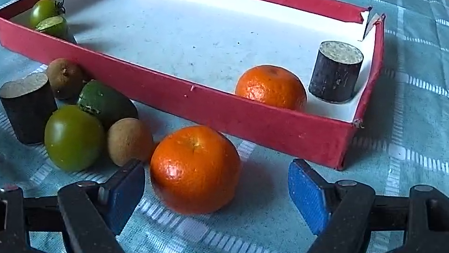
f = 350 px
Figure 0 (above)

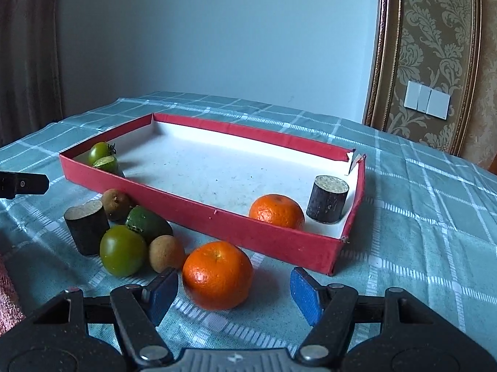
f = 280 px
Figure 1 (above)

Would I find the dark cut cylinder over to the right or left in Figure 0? left
